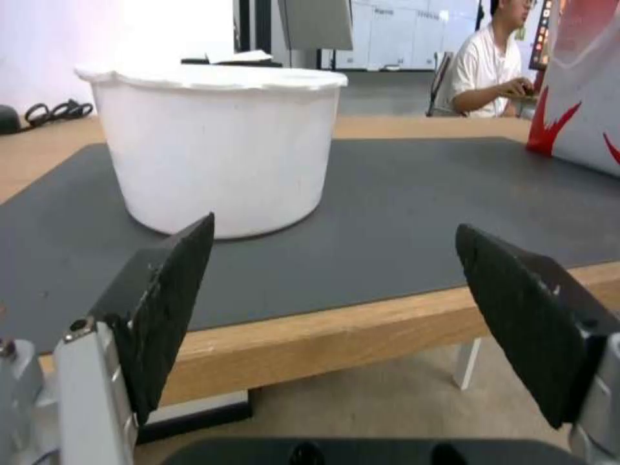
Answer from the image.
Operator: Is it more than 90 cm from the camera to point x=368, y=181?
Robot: No.
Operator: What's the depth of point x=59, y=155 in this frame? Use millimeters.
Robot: 411 mm.
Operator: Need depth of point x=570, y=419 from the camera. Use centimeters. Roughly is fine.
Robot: 8 cm.
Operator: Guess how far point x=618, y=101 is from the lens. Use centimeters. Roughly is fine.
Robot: 41 cm.
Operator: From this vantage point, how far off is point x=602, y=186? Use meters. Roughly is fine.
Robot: 0.43 m.
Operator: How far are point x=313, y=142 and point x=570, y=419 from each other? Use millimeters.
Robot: 202 mm.
